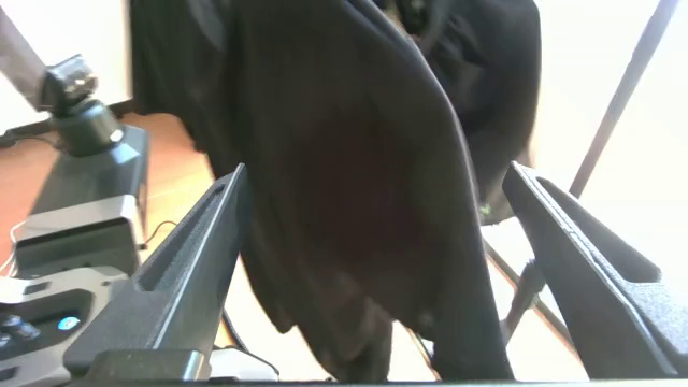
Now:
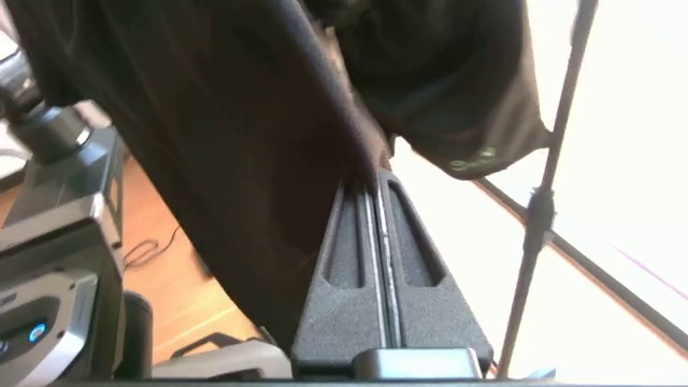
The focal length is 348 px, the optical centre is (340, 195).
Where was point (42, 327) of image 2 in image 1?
[73, 318]
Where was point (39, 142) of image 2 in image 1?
[77, 136]
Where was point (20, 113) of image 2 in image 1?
[67, 106]
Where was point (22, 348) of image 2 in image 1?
[55, 338]
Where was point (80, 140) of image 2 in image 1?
[113, 138]
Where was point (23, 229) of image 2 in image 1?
[54, 218]
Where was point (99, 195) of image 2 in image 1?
[131, 196]
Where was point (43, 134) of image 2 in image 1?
[83, 130]
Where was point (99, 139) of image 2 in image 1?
[132, 139]
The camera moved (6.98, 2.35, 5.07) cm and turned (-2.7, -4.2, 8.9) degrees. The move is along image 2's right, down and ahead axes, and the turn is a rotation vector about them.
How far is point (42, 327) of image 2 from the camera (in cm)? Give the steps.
In image 1: (73, 318)
Lens distortion: small
Corrected for the turn = (73, 318) rotated by (2.7, 4.2, -8.9) degrees = (135, 330)
Disparity in x = 135 - 42 = 93 px
Pixels from centre = 135 - 340 = -205 px
Depth = (focal length * move right - pixels from centre * move ahead) / disparity = (348 * 6.98 - (-205) * 5.07) / 93 = (2429.04 - (-1039.35)) / 93 = 3468.39 / 93 = 37.3 cm
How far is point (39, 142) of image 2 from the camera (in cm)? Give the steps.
In image 1: (77, 136)
Lens distortion: small
Corrected for the turn = (77, 136) rotated by (2.7, 4.2, -8.9) degrees = (107, 160)
Disparity in x = 107 - 39 = 68 px
Pixels from centre = 107 - 340 = -233 px
Depth = (focal length * move right - pixels from centre * move ahead) / disparity = (348 * 6.98 - (-233) * 5.07) / 68 = (2429.04 - (-1181.31)) / 68 = 3610.35 / 68 = 53.1 cm
